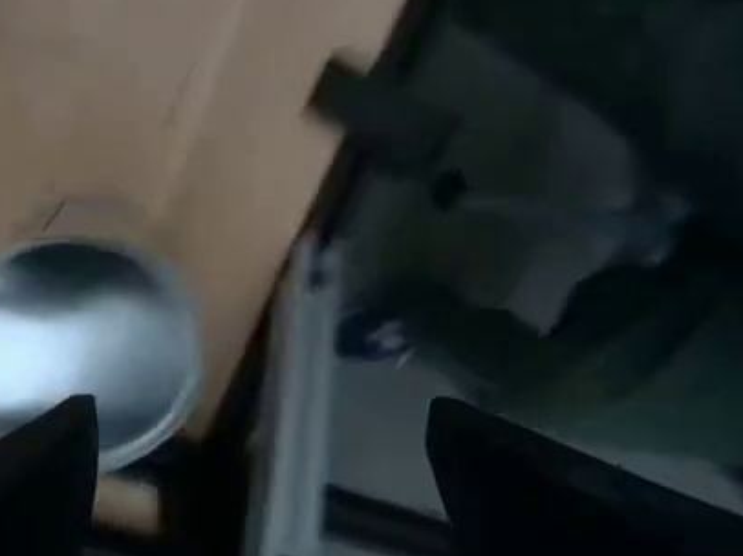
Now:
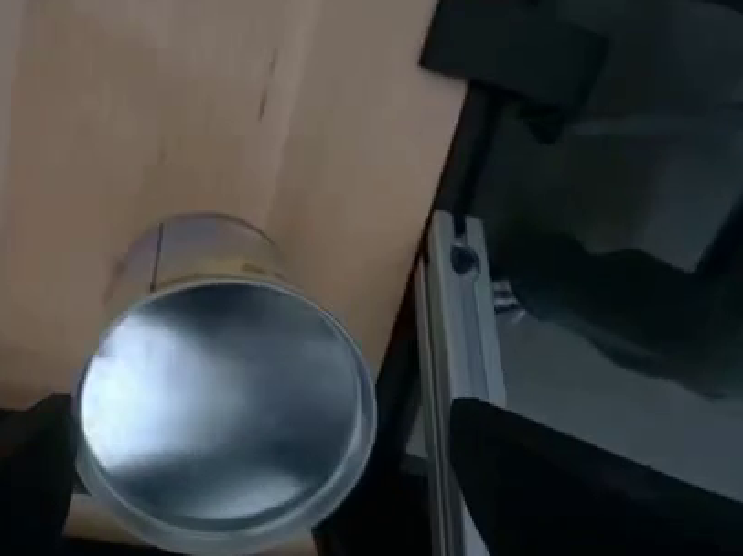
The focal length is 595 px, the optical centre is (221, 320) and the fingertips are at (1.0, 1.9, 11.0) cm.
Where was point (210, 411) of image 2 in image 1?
[68, 360]
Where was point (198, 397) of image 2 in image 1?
[60, 345]
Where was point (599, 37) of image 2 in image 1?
[454, 118]
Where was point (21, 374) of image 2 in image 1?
out of view
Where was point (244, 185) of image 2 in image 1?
[143, 179]
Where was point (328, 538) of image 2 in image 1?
[168, 504]
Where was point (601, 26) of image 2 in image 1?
[461, 109]
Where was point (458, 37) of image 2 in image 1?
[338, 97]
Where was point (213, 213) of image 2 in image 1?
[113, 197]
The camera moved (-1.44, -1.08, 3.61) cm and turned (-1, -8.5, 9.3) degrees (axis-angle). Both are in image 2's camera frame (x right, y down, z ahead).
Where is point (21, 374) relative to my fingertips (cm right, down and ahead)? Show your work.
Match in image 1: out of view, so can't triangulate
Estimated depth ~ 24.7 cm
Right of the camera = (x - centre x) * depth / focal length = (21 - 221) * 24.7 / 595 = -8.3 cm
Down from the camera = (y - centre y) * depth / focal length = (374 - 320) * 24.7 / 595 = 2.2 cm
From the fingertips = (right, down, depth) - fingertips = (-8.3, 2.2, 24.7) - (1.0, 1.9, 11.0) = (-9.3, 0.3, 13.7) cm
Between the fingers? no
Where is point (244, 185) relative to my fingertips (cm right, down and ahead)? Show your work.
Match in image 1: (143, 179)
Lens distortion: small
Without the rotation = (143, 179) rotated by (1, 8.5, -9.3) degrees = (209, 177)
Disparity in x = 209 - 244 = -35 px
Pixels from centre = 209 - 221 = -12 px
Depth = (focal length * move right - pixels from centre * move ahead) / disparity = (595 * (-1.44) - (-12) * 3.61) / (-35) = (-856.8 - (-43.32)) / (-35) = -813.48 / (-35) = 23.2 cm
Right of the camera = (x - centre x) * depth / focal length = (244 - 221) * 23.2 / 595 = 0.9 cm
Down from the camera = (y - centre y) * depth / focal length = (185 - 320) * 23.2 / 595 = -5.3 cm
From the fingertips = (right, down, depth) - fingertips = (0.9, -5.3, 23.2) - (1.0, 1.9, 11.0) = (-0.1, -7.2, 12.2) cm
Between the fingers? no
